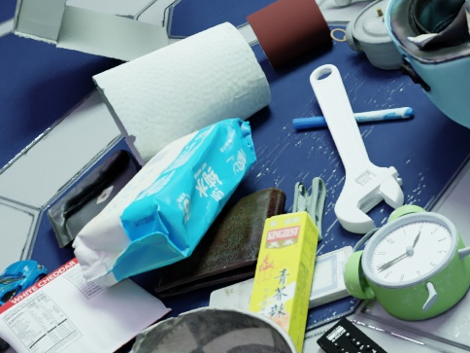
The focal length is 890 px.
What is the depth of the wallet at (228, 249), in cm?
83.5
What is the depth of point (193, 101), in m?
0.934
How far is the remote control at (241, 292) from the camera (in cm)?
76.0
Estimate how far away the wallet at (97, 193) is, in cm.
97.8
